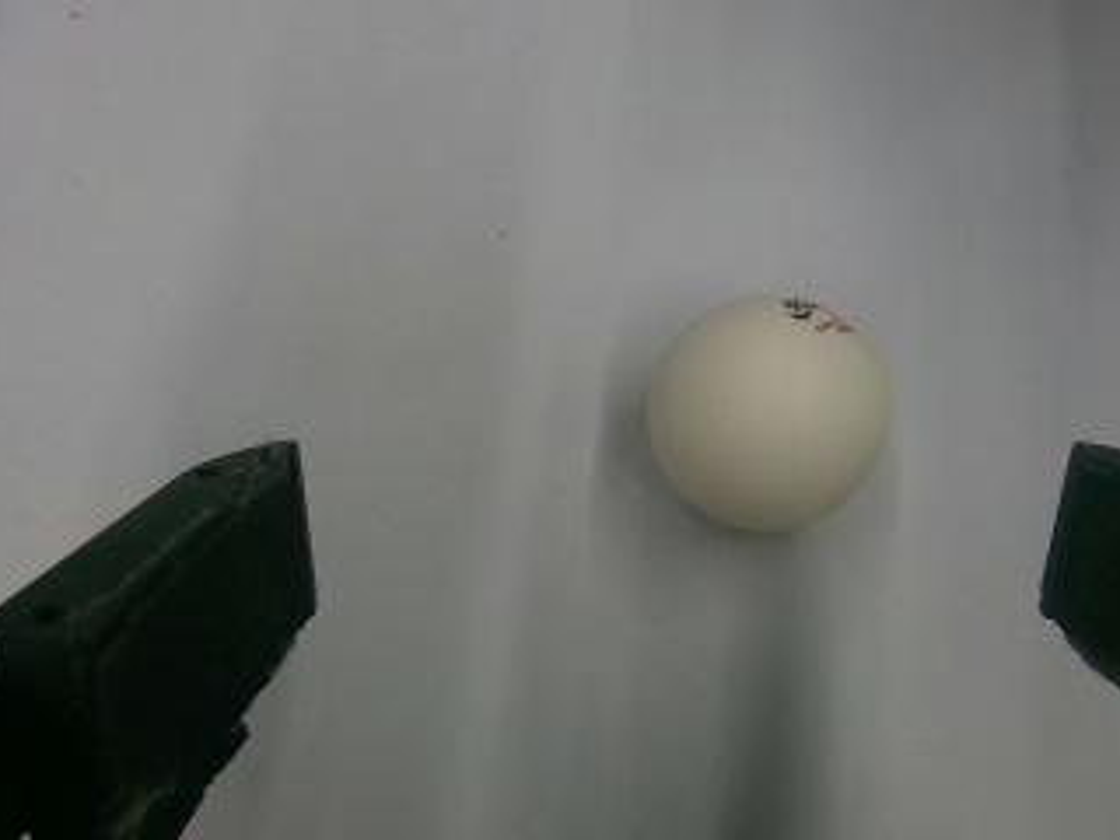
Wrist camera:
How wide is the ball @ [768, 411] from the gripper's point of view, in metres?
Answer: 0.038 metres
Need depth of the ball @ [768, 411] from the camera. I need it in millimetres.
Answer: 113 millimetres
